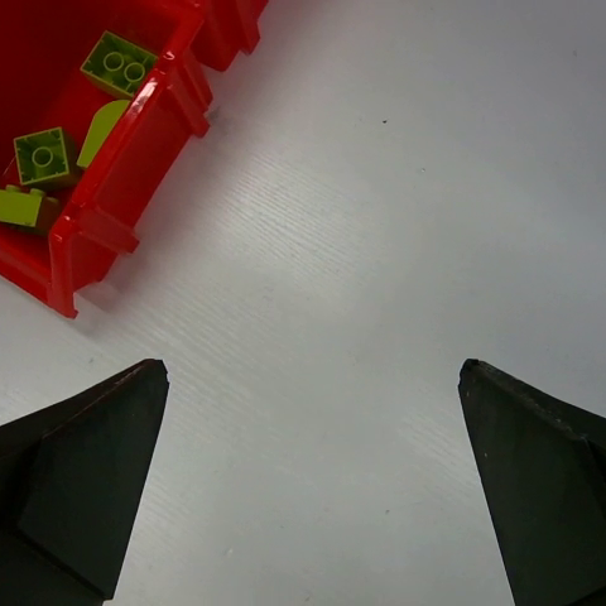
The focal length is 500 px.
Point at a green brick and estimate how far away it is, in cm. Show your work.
Location: (116, 66)
Edges: (102, 89), (132, 43)
Size in pixels = √((132 − 102)² + (89 − 43)²) = 55 px
Real size ≈ 3.5 cm
Depth = focal length × real size ÷ size in pixels = 500 × 3.5 ÷ 55 = 31.8 cm
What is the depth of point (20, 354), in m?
0.315
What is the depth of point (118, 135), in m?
0.250
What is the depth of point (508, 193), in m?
0.314
